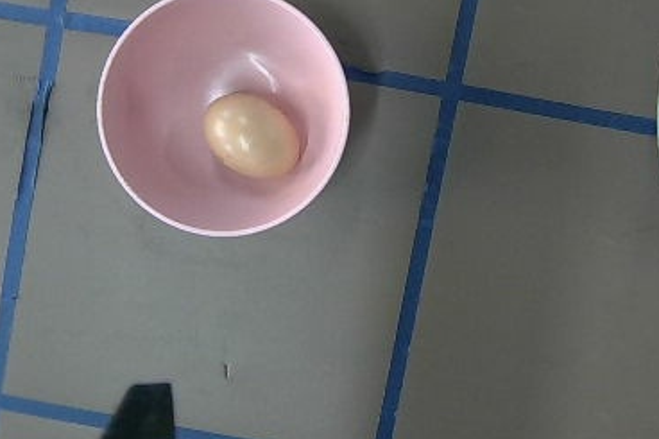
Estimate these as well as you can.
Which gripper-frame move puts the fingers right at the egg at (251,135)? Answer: 7.2 centimeters left, 0.8 centimeters up, 30.3 centimeters forward
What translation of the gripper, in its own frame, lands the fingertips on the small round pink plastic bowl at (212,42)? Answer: 9.7 centimeters left, 5.9 centimeters up, 32.8 centimeters forward
